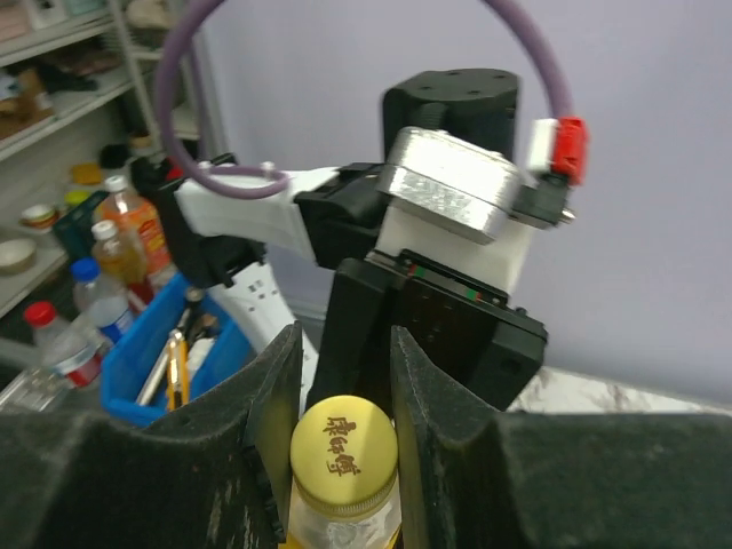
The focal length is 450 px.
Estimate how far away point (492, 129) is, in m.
0.216
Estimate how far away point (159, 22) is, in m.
1.960
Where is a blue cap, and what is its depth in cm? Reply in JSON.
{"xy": [85, 269], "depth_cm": 60.6}
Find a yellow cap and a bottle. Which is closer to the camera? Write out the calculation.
Yellow cap: pixel (344, 437), depth: about 10.6 cm
Bottle: pixel (70, 353), depth: about 67.2 cm
Compare the depths: 10.6 < 67.2
Closer: yellow cap
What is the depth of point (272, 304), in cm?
52.2
